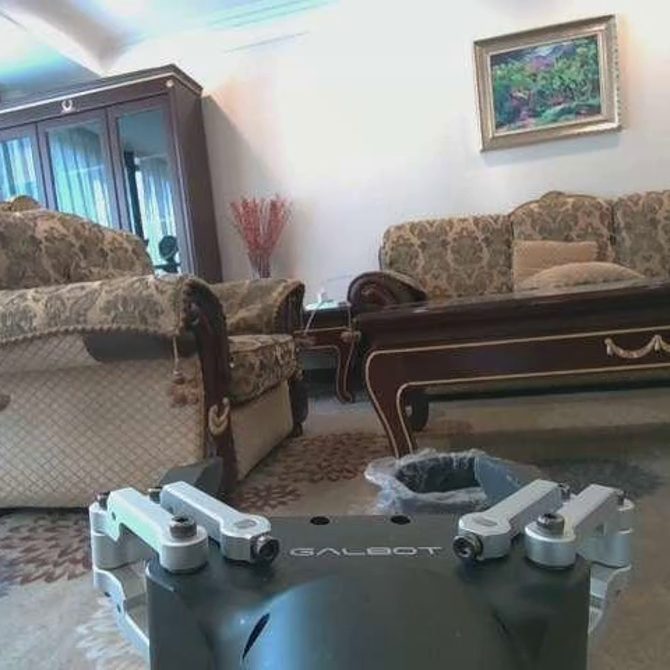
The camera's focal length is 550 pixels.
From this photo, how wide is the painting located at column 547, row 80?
0.8 meters.
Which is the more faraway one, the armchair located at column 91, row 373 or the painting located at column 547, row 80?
The painting.
